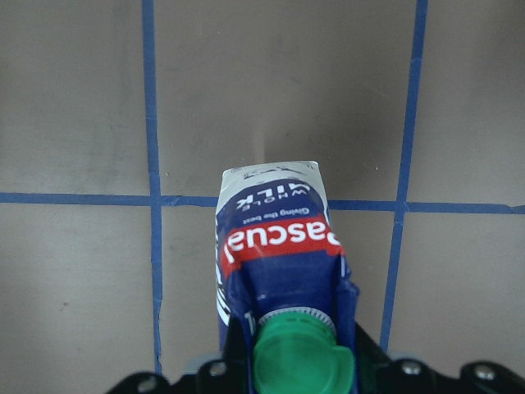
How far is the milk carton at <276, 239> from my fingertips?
46 mm

